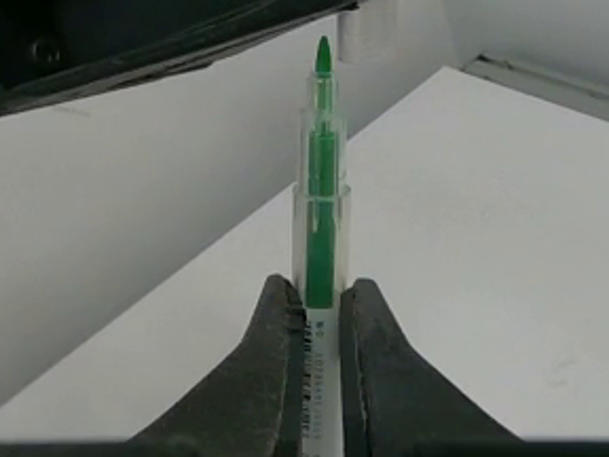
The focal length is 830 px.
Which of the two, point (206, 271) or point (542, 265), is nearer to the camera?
point (542, 265)

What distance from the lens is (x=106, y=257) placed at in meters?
0.83

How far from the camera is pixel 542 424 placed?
0.52 meters

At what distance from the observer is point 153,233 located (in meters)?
0.85

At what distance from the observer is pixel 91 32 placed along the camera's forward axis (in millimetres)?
162

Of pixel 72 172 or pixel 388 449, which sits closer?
pixel 388 449

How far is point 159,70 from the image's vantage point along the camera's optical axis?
16.2 centimetres

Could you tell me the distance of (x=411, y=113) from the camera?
2.662 feet

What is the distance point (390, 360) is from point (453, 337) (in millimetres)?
499

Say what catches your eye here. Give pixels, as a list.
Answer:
- green pen [320, 168]

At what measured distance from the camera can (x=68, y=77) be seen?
0.16m

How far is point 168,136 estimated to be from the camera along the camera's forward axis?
0.82 metres

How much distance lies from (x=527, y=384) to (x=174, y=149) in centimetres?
43.4

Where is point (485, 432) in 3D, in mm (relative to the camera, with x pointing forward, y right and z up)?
(82, 18, -20)

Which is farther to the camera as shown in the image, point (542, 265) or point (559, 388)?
point (542, 265)

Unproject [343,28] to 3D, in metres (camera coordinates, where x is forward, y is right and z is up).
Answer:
(0.133, 0.006, 0.032)

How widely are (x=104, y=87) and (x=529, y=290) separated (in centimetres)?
47.3

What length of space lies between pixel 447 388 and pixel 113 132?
72.6 cm
